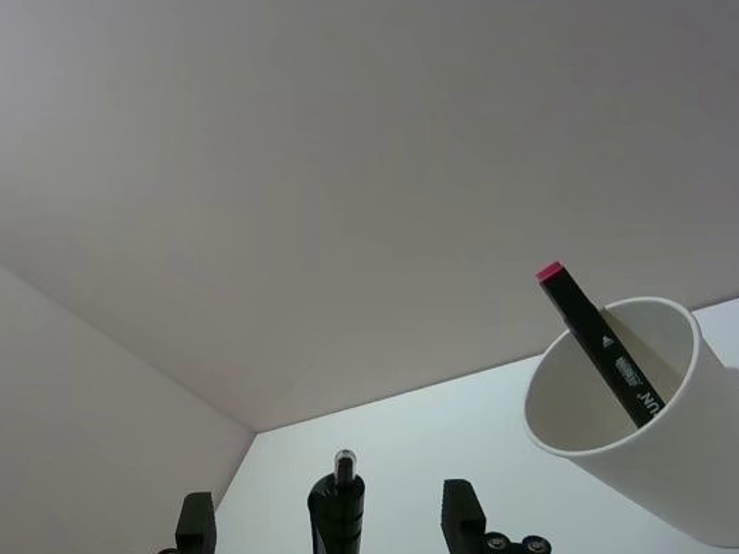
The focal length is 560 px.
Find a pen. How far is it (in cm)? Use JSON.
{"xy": [337, 530], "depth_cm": 16.6}
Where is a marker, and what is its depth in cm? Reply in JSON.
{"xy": [593, 342], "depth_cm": 28.9}
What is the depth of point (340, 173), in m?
0.424
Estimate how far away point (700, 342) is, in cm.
23.6
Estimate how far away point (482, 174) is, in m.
0.375
